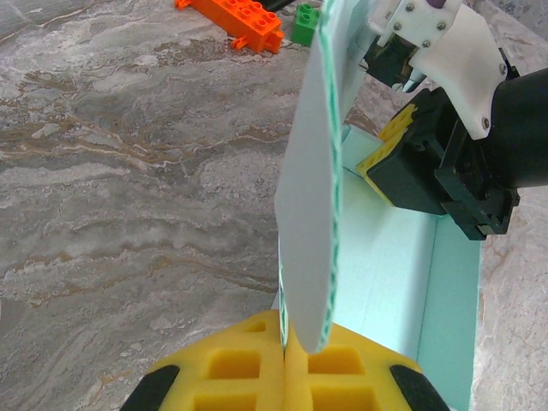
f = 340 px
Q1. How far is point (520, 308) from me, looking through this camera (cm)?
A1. 25.2 cm.

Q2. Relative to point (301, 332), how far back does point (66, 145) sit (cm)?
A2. 14.8 cm.

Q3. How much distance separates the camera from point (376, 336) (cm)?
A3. 20.9 cm.

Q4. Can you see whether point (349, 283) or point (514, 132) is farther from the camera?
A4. Point (349, 283).

